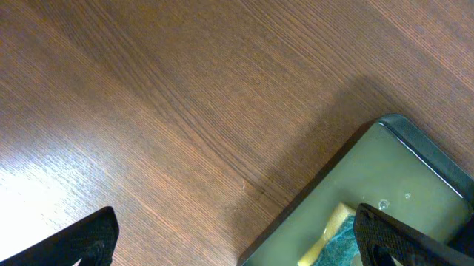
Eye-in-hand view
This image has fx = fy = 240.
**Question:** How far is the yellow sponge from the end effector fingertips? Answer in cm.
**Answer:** 24.3 centimetres

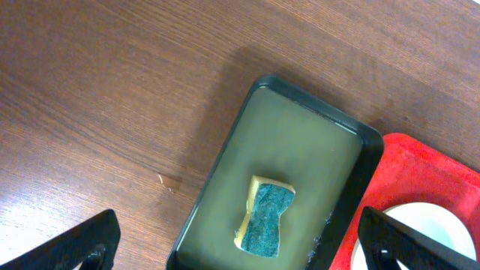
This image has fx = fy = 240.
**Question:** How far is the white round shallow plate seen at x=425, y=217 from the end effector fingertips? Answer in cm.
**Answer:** 38.5 centimetres

